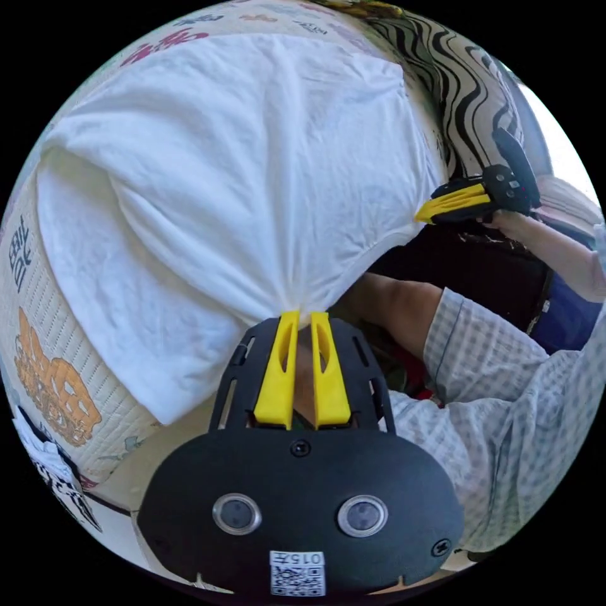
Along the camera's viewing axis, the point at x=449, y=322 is 273 millimeters out.
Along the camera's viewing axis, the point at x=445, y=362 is 267 millimeters out.
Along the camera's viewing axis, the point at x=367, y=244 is 234 millimeters out.
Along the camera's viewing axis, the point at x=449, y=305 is 281 millimeters out.
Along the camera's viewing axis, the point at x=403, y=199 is 240 millimeters out.
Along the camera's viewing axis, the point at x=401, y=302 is 381 millimeters out.
